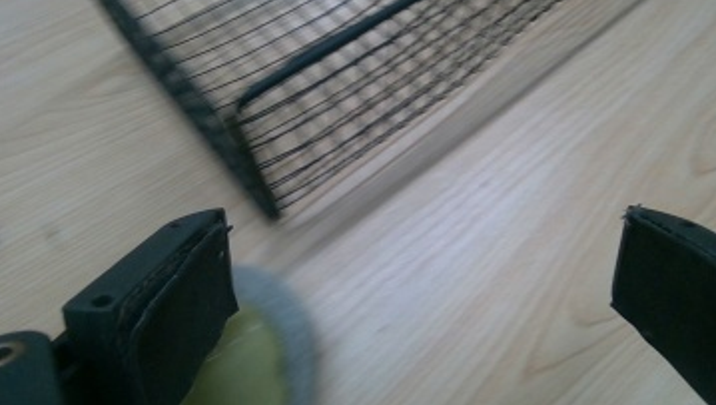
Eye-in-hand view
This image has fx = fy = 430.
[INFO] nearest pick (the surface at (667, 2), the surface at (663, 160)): The surface at (663, 160).
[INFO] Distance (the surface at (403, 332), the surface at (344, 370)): 2.7 cm.
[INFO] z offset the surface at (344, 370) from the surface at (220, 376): 3.1 cm.
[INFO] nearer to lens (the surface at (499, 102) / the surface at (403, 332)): The surface at (403, 332).
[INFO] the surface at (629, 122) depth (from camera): 20.8 cm.
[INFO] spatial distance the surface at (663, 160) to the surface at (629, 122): 2.4 cm.
